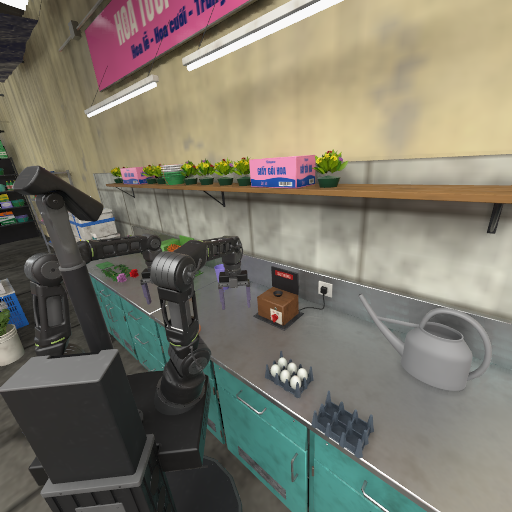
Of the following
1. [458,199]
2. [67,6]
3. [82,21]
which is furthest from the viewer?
[67,6]

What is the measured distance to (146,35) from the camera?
1759mm

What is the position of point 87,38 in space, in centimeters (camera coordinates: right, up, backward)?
(-150.5, 194.3, -228.8)

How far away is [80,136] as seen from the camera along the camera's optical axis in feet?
10.739

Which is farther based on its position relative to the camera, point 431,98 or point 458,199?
point 431,98

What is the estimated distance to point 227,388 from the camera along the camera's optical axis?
1.233 metres

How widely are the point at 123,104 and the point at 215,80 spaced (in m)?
1.286

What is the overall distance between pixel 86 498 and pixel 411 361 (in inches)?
42.97

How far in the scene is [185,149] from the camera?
195.9 centimetres

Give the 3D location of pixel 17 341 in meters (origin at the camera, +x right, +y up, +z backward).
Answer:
(-2.288, -0.820, -2.458)

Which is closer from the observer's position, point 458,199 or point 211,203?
point 458,199

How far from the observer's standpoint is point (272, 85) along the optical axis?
4.352ft

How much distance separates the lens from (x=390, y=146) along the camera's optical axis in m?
1.066

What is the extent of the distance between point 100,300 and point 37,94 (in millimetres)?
3715

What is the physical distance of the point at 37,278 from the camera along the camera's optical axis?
71.2 centimetres

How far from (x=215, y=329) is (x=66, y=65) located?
352.4 centimetres

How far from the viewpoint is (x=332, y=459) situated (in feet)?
2.872

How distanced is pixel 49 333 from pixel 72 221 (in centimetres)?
279.6

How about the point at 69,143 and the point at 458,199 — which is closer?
the point at 458,199

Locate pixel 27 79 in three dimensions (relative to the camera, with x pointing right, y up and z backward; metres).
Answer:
(-3.544, 2.738, -3.973)

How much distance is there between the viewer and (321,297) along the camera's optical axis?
1506mm

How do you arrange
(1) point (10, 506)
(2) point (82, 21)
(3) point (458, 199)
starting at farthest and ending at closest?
(2) point (82, 21)
(1) point (10, 506)
(3) point (458, 199)

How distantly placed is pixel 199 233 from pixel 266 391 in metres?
1.480
